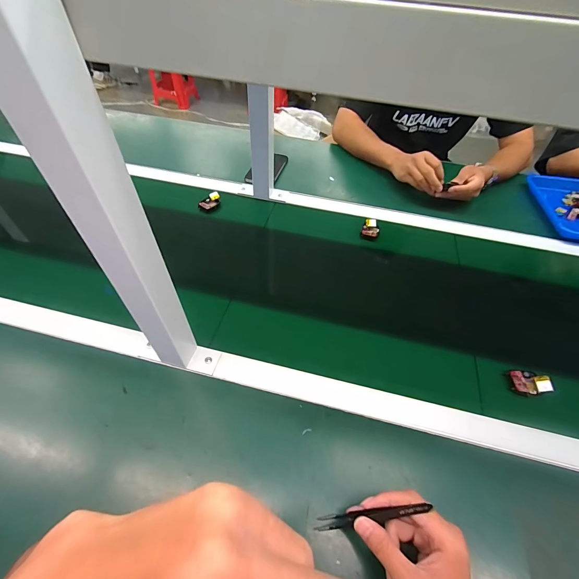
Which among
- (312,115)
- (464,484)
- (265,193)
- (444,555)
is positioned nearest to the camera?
(444,555)

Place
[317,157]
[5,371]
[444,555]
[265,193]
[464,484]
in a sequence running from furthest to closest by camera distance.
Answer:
[317,157]
[265,193]
[5,371]
[464,484]
[444,555]

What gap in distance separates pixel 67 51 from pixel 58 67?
0.013 meters

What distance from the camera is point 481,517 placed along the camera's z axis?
34.5 centimetres

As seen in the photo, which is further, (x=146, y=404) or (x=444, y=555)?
(x=146, y=404)

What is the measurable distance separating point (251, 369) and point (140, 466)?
177 millimetres

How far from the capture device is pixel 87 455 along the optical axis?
1.210 feet

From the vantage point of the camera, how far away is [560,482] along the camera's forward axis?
0.356 metres

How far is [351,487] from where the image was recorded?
36.8 cm

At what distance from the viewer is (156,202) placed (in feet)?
2.052

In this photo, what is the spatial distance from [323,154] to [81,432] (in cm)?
85.2

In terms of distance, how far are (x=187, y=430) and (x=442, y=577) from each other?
0.302 meters

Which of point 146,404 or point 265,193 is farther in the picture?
point 265,193

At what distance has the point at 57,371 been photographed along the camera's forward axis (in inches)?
17.20

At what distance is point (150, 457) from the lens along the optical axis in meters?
0.370

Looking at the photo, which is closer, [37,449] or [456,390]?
[37,449]

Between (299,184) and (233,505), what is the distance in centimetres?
77.7

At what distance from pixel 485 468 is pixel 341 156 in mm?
801

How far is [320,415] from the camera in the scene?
408mm

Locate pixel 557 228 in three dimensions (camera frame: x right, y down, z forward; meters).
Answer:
(0.588, -0.133, 0.663)

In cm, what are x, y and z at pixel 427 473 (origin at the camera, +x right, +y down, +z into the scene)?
(16.9, 22.6, 37.1)

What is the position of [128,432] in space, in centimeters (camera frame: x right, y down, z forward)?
(-20.7, 18.3, 38.6)

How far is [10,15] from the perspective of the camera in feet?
0.476
